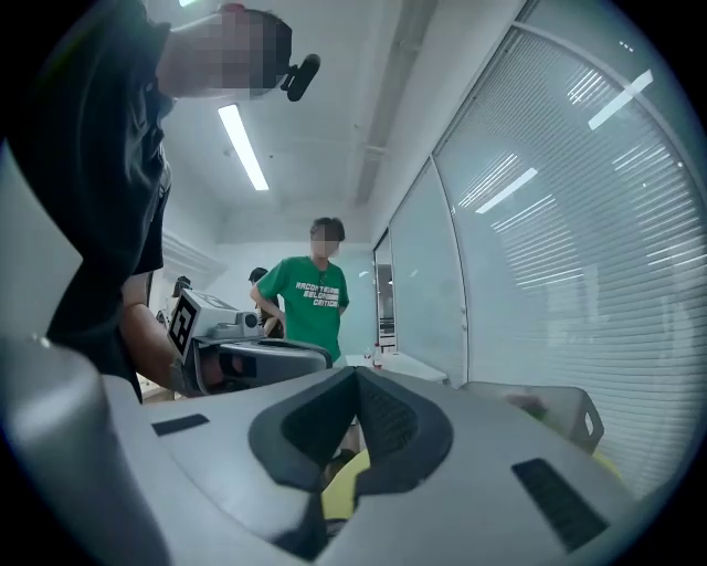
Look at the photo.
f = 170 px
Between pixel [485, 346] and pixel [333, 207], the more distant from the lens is pixel [333, 207].
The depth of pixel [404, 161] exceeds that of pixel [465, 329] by 0.72 metres.
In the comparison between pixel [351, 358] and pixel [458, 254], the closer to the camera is pixel [458, 254].
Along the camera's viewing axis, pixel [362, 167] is 2.41 metres out.
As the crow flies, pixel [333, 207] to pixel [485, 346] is 3.27 metres.
